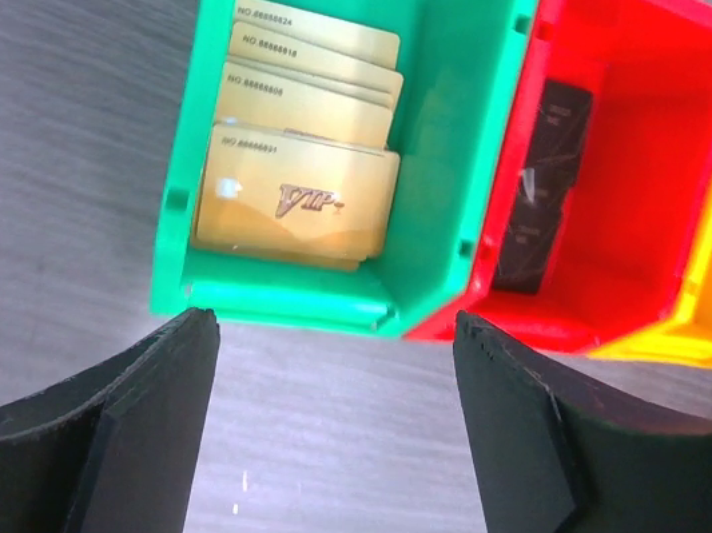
Depth check: which is nearer the camera, the spot at pixel x=492, y=189 or the spot at pixel x=135, y=470?
1) the spot at pixel x=135, y=470 2) the spot at pixel x=492, y=189
1
depth check: the spot at pixel x=241, y=185 beyond the spot at pixel x=64, y=413?
1) No 2) Yes
2
Determine whether the green tray at x=465, y=134 is positioned at a distance of less than 480 millimeters from the camera.
1) Yes 2) No
1
Work out how far the spot at pixel x=104, y=446 is from the camera's viewpoint.
1) 153 millimeters 2) 40 millimeters 3) 78 millimeters
3
Let me know the depth of the spot at pixel x=346, y=98.
1) 249 millimeters 2) 454 millimeters
1
what is distance of the spot at pixel x=384, y=199 to the camera
1) 503 millimeters 2) 266 millimeters 3) 950 millimeters
2
How much distance lies between the spot at pixel x=384, y=199 and the green tray at x=465, y=134, point to point?
1) 64 millimeters 2) 41 millimeters 3) 100 millimeters 4) 157 millimeters
1
The spot at pixel x=104, y=446 is how far from the spot at pixel x=135, y=470? No need to be exact.
14 millimeters
